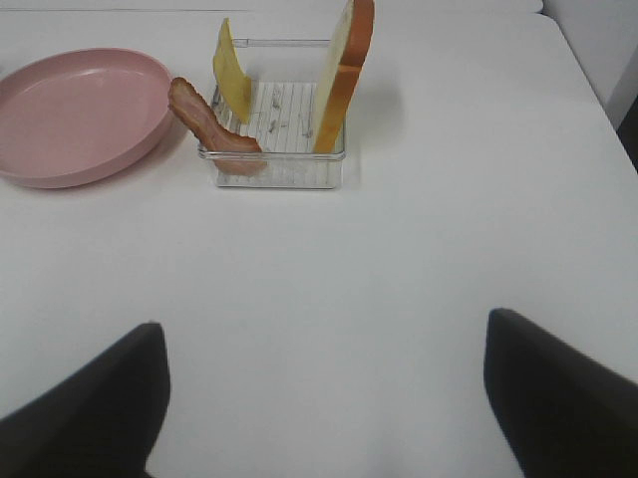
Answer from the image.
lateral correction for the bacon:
Left by 10.7 cm.
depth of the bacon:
43.1 cm.
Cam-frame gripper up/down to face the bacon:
Up.
